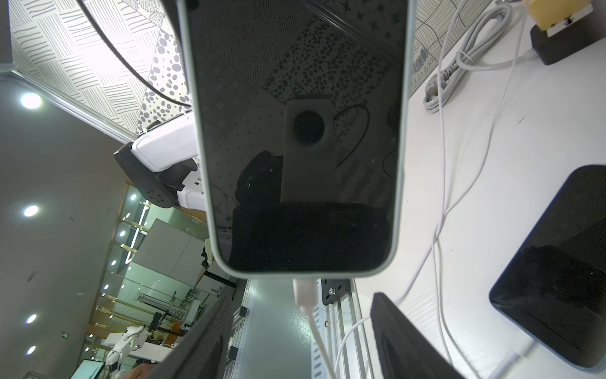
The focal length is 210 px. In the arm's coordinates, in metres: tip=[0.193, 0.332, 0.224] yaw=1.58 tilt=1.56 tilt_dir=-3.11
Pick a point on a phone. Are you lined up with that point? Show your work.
Phone: pixel (548, 292)
Going straight down, the gripper lands at: (301, 306)
Offset right in the picture ≈ 0.070 m
Offset up in the picture ≈ 0.057 m
Picture right, in the arm's axes = (cos(yaw), sin(yaw)) = (cos(1.58), sin(1.58)) = (-0.009, 1.000)
Picture up, in the arm's axes = (-sin(yaw), cos(yaw)) = (-1.000, -0.009)
Move = offset right × picture right + offset up × picture up = 0.070 × (-0.009, 1.000) + 0.057 × (-1.000, -0.009) = (-0.058, 0.069) m
Target = tip + move = (0.193, 0.332) + (-0.058, 0.069) = (0.135, 0.401) m
Distance to move = √((-0.058)² + 0.069²) = 0.090 m
Lined up (within 0.02 m)? 0.090 ≥ 0.02, so no
